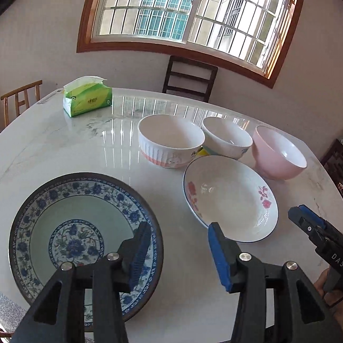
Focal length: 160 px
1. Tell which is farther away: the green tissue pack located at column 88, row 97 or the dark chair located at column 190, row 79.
The dark chair
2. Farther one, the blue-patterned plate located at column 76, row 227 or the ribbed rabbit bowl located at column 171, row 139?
The ribbed rabbit bowl
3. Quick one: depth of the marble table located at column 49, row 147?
26.9 cm
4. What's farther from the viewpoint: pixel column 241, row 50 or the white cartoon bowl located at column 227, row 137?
Pixel column 241, row 50
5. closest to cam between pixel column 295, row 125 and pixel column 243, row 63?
Pixel column 243, row 63
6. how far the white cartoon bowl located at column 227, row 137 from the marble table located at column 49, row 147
40.1 cm
